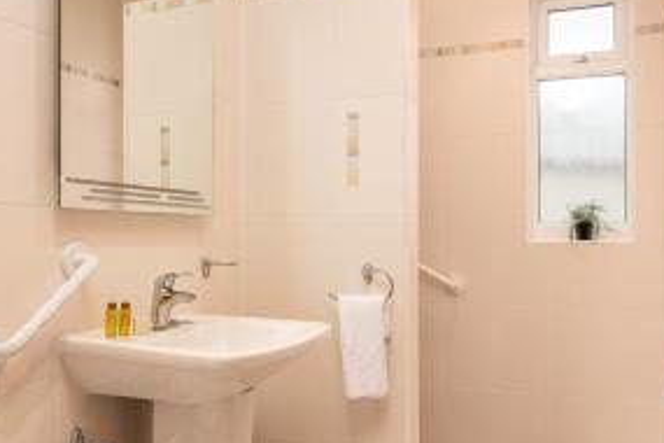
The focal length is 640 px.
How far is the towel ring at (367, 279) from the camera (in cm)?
220.5
